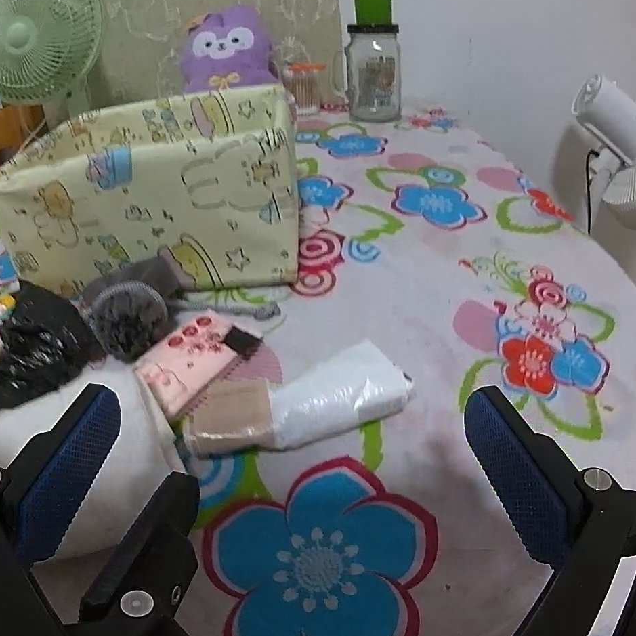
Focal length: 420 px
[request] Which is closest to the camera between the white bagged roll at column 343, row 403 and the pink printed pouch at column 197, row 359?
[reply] The white bagged roll
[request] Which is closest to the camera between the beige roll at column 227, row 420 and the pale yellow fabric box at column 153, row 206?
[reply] The beige roll
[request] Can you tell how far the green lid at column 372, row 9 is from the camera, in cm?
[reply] About 46.7 cm
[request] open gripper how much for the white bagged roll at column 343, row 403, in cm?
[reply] About 3.1 cm
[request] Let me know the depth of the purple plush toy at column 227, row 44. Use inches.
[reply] About 20.9 in
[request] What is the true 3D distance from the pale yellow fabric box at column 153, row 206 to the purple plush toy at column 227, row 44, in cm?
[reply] About 42.3 cm
